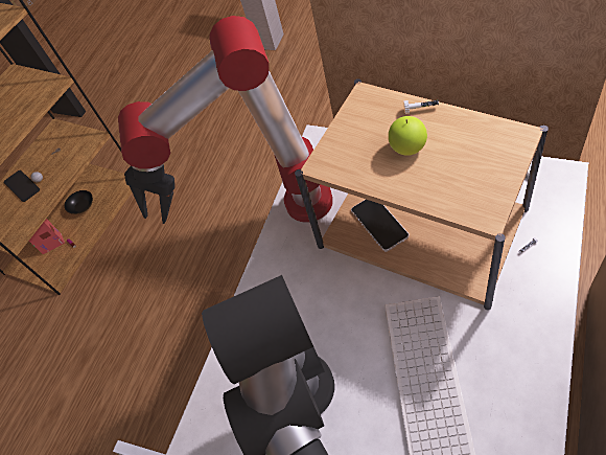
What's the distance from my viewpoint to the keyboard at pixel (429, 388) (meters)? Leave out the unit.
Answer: 1.21
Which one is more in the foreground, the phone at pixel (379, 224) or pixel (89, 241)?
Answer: phone at pixel (379, 224)
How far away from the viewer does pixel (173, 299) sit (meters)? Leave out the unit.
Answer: 2.28
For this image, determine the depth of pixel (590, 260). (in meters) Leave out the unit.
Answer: 2.04
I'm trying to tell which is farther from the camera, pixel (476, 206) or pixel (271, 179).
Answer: pixel (271, 179)
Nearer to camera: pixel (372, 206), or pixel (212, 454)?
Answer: pixel (212, 454)
